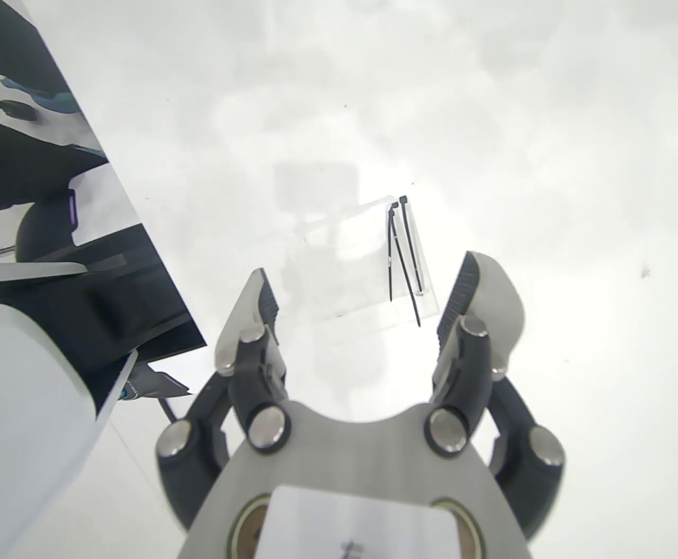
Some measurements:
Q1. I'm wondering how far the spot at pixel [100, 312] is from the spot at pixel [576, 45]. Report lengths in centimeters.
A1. Close to 72.3 centimeters.

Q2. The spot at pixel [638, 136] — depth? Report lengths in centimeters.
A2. I'd say 18.8 centimeters.

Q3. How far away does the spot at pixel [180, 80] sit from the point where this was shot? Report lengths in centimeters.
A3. Approximately 17.6 centimeters.

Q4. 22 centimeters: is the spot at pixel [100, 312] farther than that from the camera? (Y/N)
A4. Y.

